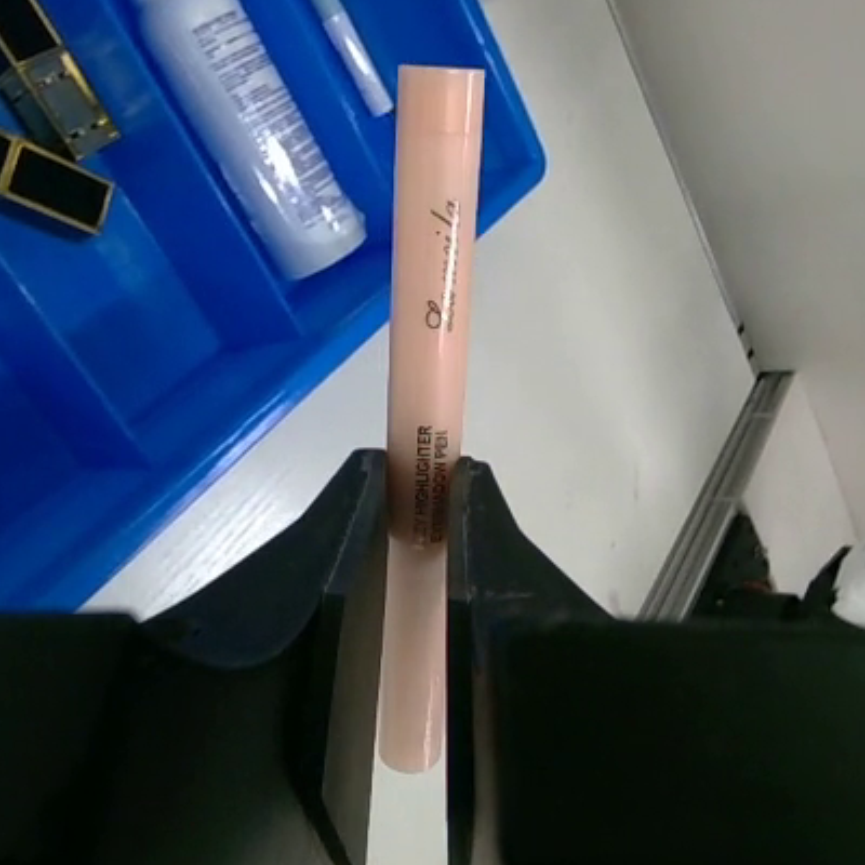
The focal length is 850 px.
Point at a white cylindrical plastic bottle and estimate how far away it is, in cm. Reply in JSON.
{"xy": [197, 27], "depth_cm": 33.9}
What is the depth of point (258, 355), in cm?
35.3
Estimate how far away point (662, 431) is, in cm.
67.4
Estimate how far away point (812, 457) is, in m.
0.874
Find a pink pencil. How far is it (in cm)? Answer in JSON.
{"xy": [437, 100], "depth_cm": 12.3}
